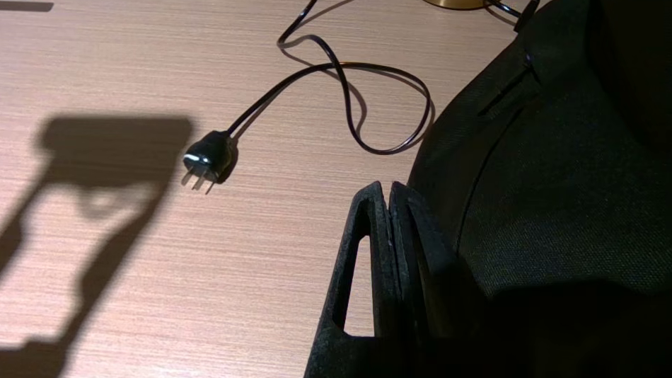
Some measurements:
Q1. Check whether the distance from the camera to pixel (223, 30) is below 300 millimetres.
A1. No.

Q2. What's the range from the camera to pixel (97, 54)?
A2. 451 millimetres.

Q3. How far does the camera sit from pixel (143, 311)?
A3. 316 millimetres.

Q4. Of the two, pixel (247, 213) and pixel (194, 76), which one is farther back?
A4. Pixel (194, 76).

Q5. What's the range from the camera to pixel (196, 270)?
A5. 330 millimetres.

Q6. What's the camera's distance to pixel (251, 284)?
A6. 323 millimetres.

